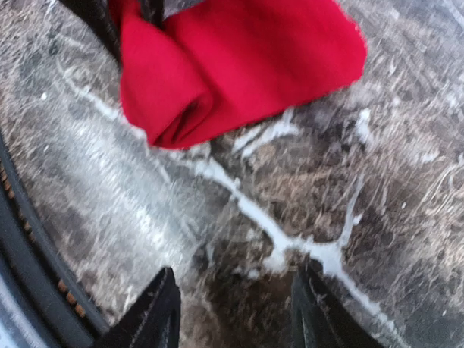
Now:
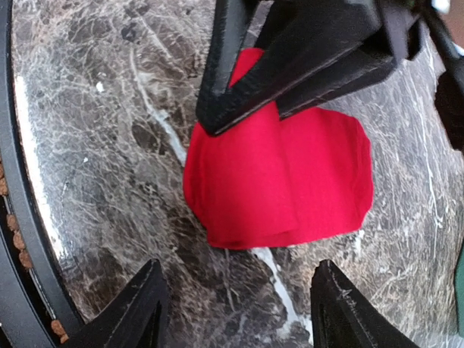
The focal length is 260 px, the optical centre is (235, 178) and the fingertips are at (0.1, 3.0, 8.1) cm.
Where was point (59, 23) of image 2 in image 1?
[13, 72]
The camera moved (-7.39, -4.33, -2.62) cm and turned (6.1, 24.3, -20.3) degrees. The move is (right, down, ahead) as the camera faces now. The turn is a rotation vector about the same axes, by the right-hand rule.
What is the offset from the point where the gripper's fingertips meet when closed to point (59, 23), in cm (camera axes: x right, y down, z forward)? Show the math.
Same point in image 1: (13, 72)
Lens distortion: too large to triangulate
Depth ≈ 9.3 cm
Right of the camera ≈ -8.8 cm
Down from the camera ≈ -7.8 cm
Offset = (right, down, depth) - fingertips = (-8.8, -7.8, 9.3) - (0.1, 3.0, 8.1) = (-8.9, -10.8, 1.2) cm
Between the fingers? no
